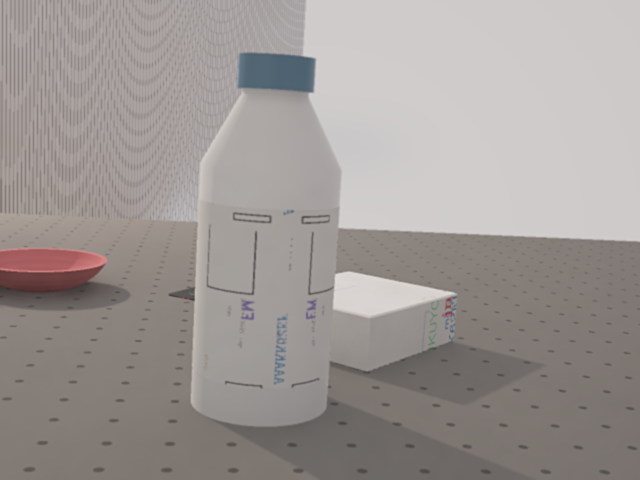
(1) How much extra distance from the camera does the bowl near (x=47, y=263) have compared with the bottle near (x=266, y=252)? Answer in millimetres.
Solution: Roughly 249 millimeters.
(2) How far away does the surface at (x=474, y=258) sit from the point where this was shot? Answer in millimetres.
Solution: Roughly 740 millimeters.
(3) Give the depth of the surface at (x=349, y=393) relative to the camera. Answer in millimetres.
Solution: Roughly 362 millimeters.
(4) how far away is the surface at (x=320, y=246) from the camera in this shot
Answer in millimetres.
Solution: Roughly 317 millimeters.
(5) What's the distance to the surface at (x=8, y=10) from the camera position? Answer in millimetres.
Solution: Roughly 4044 millimeters.
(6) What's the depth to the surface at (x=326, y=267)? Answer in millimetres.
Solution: Roughly 322 millimeters.
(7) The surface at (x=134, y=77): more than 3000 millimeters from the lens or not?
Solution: Yep.
